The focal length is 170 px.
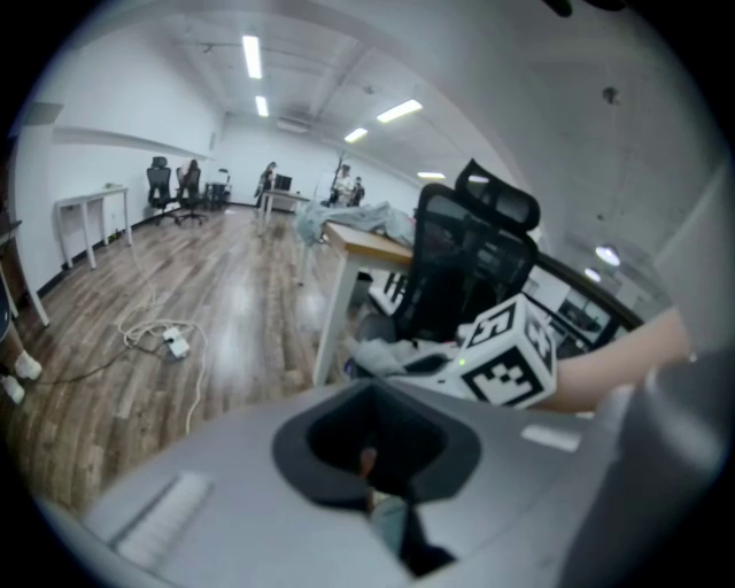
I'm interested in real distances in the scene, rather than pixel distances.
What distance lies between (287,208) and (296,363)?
551.4cm

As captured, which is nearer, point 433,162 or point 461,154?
point 461,154

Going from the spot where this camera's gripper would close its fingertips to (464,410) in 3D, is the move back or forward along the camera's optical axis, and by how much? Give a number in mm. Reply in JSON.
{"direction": "back", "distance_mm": 52}

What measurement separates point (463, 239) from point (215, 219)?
4.305 m

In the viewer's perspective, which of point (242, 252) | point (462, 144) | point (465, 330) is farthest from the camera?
point (462, 144)

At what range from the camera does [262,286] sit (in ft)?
4.644

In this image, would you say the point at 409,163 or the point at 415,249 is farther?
the point at 409,163

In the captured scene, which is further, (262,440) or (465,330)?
(465,330)

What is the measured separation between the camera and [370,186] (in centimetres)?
496.2

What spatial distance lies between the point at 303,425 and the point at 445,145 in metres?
5.410

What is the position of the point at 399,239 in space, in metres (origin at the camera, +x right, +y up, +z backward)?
(0.133, 0.237, -0.719)

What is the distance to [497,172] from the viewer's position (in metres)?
3.283

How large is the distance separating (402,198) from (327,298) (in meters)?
5.105

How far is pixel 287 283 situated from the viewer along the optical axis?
160.2 centimetres

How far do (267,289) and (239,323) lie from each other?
0.476 meters

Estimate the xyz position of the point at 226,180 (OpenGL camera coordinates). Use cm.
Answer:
(-391.7, 314.8, -345.4)

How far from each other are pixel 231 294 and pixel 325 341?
1093 mm

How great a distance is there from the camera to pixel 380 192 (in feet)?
16.589

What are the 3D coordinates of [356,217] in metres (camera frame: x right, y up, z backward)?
(-0.055, 0.360, -0.766)

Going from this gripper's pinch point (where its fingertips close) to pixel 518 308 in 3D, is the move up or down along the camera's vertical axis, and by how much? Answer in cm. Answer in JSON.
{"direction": "up", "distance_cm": 4.1}

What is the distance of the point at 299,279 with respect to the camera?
165.2 cm

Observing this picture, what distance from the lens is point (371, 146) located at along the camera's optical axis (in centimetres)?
442.3

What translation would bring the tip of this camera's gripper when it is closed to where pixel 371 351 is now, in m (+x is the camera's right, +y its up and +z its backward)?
(-0.003, -0.037, -0.151)

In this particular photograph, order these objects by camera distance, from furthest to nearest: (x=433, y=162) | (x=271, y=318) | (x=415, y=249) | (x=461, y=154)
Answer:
(x=433, y=162) > (x=461, y=154) > (x=271, y=318) > (x=415, y=249)

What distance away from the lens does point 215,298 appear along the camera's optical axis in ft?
3.532

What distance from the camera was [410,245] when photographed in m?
0.715

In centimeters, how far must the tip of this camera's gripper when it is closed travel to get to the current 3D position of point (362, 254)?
39.7
